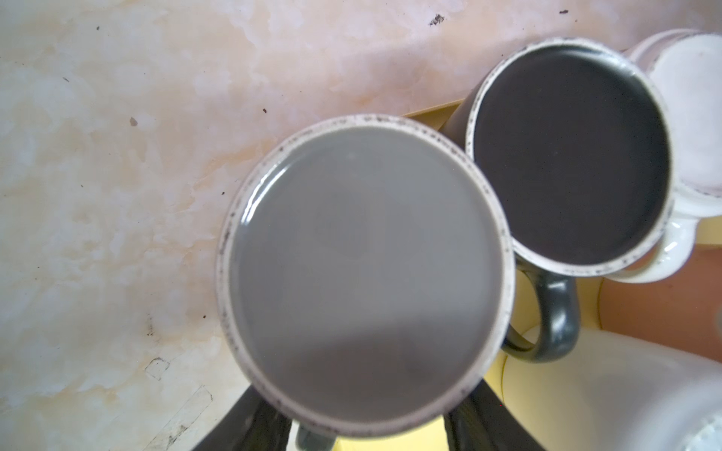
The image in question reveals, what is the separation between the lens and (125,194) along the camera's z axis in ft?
0.564

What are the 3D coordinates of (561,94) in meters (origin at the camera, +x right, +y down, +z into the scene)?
(0.071, -0.040, 0.091)

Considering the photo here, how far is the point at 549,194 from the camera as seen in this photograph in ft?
0.290

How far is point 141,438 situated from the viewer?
0.162m

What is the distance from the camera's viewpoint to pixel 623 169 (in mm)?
91

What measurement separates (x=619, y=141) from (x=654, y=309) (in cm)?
12.8

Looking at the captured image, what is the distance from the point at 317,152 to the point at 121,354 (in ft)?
0.663

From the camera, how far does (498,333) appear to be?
65 millimetres

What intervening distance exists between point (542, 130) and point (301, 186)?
0.282 ft

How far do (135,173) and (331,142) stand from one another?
18.3cm

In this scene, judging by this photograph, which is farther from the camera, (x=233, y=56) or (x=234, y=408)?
(x=233, y=56)

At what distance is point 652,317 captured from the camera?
152 millimetres

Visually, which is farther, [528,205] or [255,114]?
[255,114]

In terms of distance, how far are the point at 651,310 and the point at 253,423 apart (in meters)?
0.220

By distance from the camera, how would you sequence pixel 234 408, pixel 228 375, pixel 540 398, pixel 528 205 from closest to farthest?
pixel 234 408 < pixel 528 205 < pixel 540 398 < pixel 228 375

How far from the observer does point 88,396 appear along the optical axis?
0.530ft

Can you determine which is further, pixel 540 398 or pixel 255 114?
pixel 255 114

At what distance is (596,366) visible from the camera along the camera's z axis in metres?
0.122

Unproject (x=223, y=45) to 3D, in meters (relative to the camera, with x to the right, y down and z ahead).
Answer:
(-0.103, -0.115, 0.184)

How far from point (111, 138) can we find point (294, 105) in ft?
0.418

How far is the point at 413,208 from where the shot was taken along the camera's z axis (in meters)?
0.071

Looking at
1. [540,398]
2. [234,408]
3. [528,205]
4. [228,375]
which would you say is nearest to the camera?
[234,408]

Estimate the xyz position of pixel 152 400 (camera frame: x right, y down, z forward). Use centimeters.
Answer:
(-13.8, 11.3, 16.4)
